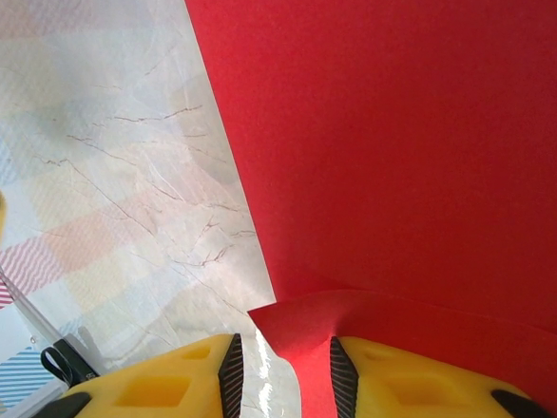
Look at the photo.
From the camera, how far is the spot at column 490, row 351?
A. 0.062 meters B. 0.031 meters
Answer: A.
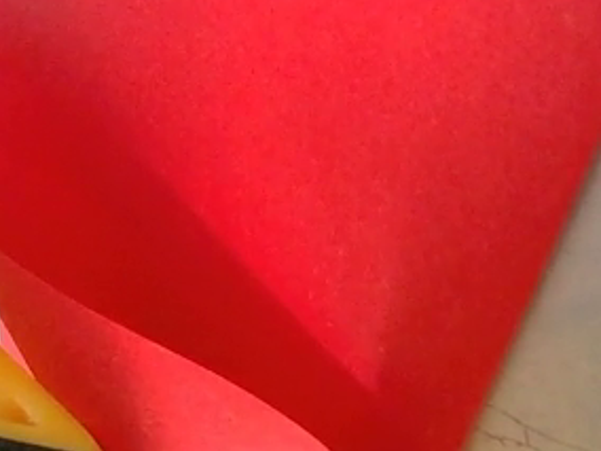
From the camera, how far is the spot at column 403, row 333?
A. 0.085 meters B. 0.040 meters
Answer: A.
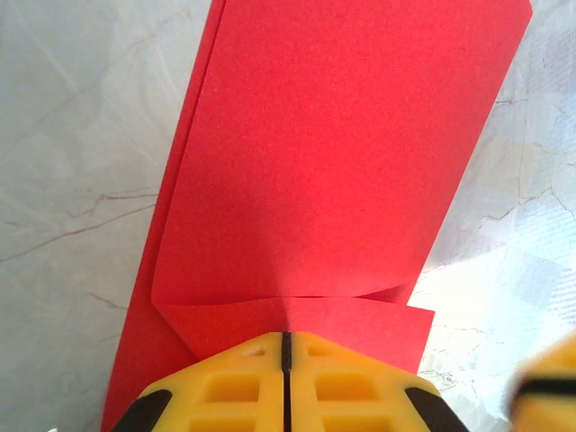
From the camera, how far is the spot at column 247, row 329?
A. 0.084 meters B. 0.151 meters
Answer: A.
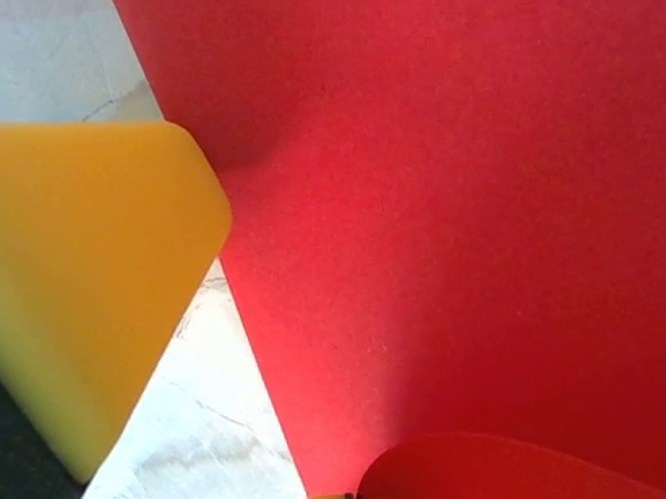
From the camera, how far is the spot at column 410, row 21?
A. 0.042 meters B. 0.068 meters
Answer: B.
